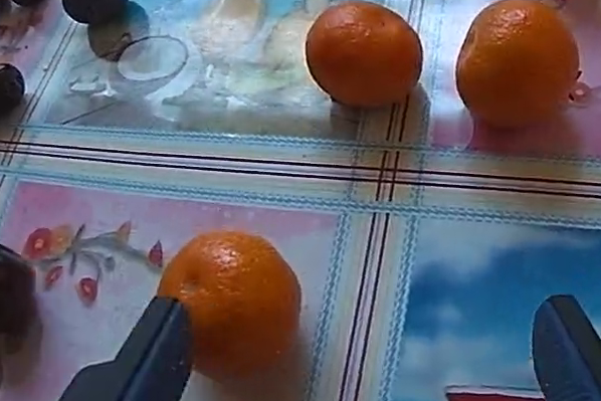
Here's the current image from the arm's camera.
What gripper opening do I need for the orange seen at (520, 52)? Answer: ~32 millimeters.
